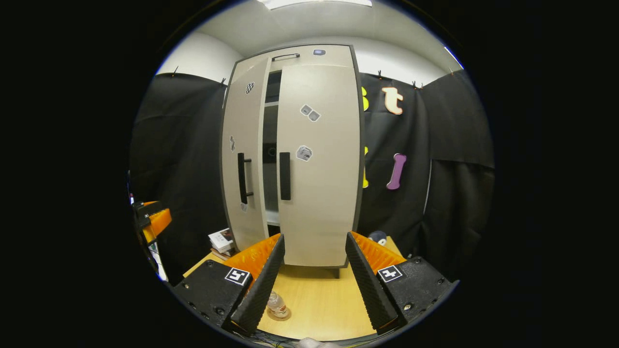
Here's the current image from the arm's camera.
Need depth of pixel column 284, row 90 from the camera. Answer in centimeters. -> about 37.8 centimeters
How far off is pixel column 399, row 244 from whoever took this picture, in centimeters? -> about 118.8 centimeters
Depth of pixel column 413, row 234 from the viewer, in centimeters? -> about 115.1 centimeters
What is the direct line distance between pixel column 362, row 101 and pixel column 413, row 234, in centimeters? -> about 136.3 centimeters
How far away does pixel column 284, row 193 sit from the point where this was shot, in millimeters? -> about 422 millimeters
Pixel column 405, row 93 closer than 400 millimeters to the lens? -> no
